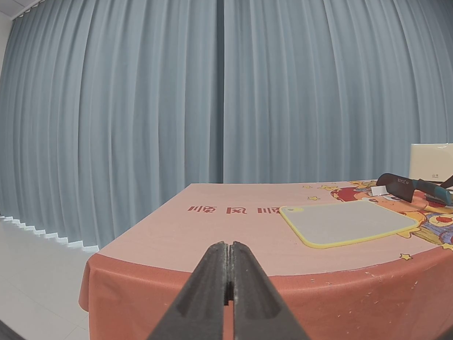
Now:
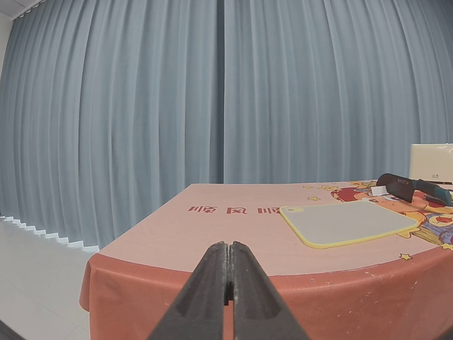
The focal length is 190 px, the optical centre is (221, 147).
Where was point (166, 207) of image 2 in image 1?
[166, 207]
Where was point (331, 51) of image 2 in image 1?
[330, 51]
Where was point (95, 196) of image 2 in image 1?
[94, 196]
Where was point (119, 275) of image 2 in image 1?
[119, 275]
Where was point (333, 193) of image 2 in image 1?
[333, 193]
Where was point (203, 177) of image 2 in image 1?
[203, 177]
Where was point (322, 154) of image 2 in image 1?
[322, 154]
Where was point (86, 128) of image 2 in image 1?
[86, 127]
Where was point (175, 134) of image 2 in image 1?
[174, 133]
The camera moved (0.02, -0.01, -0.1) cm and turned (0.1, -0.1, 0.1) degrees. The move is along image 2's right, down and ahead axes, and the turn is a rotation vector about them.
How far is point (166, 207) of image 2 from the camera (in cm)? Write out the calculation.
Match in image 1: (166, 207)
Lens distortion: small
With the camera's turn undone = (166, 207) rotated by (-0.1, 0.1, -0.1) degrees = (166, 207)
Shift in x = 166 - 166 = 0 px, too small to triangulate
Depth ~ 47.5 cm
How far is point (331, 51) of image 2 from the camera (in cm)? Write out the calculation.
Match in image 1: (330, 51)
Lens distortion: too large to triangulate
Depth ~ 117.1 cm
